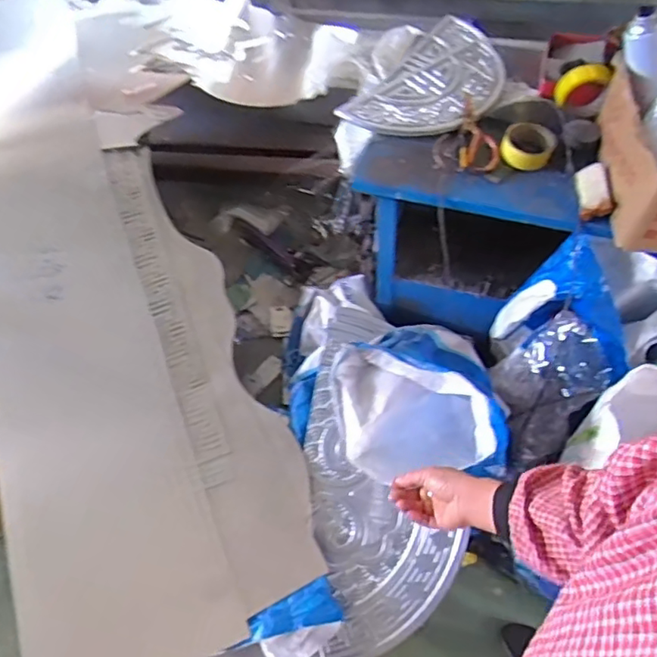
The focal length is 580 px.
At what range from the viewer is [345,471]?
1.277 meters

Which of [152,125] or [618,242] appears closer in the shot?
[618,242]

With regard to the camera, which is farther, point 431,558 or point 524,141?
point 431,558

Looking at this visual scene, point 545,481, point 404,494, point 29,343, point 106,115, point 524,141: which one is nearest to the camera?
point 545,481

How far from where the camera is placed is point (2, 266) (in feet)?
4.829

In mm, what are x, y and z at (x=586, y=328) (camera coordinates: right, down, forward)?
(481, 1, 1078)

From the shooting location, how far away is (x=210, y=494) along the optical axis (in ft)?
4.198

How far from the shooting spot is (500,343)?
1.267m

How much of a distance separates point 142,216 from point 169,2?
0.952 meters

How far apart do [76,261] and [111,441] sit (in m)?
0.478

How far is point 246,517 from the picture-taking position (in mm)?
1270

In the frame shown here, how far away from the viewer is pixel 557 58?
1.154 m

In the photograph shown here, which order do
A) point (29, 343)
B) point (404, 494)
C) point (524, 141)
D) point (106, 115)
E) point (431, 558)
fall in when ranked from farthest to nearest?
point (106, 115) > point (29, 343) > point (431, 558) > point (524, 141) > point (404, 494)

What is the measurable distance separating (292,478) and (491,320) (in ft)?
1.874

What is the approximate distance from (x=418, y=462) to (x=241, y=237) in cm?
100.9

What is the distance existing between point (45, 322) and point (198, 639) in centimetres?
81.6

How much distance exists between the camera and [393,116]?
113.2cm

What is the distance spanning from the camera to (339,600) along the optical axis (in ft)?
3.923

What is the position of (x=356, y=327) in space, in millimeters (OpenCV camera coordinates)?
(65, -3, 1362)

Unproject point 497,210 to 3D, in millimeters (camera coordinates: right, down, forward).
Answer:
(298, -207, 1016)

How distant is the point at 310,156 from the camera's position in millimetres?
1838

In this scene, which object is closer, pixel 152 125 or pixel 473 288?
pixel 473 288

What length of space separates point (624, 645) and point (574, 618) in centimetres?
4.7
